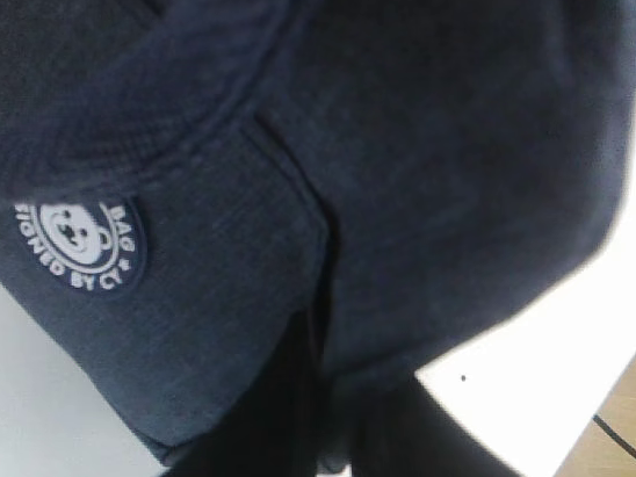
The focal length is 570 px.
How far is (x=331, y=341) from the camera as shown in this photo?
3.85 inches

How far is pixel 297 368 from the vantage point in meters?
0.095

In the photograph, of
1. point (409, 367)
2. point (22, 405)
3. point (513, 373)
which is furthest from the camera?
point (513, 373)

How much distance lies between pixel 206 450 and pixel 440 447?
30 mm

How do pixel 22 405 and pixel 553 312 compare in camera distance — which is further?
pixel 553 312

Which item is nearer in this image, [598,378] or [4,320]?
[4,320]

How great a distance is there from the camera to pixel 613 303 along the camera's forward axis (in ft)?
0.998

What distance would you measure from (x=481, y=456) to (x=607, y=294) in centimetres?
26.7

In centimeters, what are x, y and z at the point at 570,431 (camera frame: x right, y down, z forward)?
(12.0, 9.1, 27.8)

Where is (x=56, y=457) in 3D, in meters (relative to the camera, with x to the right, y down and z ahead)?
(-0.082, 0.069, 0.186)

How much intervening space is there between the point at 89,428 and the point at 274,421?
5.33 inches

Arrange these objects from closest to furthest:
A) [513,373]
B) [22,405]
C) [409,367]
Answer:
[409,367]
[22,405]
[513,373]

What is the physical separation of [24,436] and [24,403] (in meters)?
0.010

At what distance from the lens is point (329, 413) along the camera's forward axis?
3.79 inches

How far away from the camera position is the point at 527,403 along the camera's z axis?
10.60 inches

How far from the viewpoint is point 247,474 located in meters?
0.068

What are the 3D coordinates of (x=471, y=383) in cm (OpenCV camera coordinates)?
(6.8, 6.4, 25.8)

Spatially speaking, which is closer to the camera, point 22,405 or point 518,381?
point 22,405

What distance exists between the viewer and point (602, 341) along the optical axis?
11.66 inches

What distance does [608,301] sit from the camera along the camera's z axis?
30.3 centimetres

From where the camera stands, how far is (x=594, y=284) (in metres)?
0.301

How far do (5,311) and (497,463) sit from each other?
166mm

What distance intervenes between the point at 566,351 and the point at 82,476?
8.67 inches
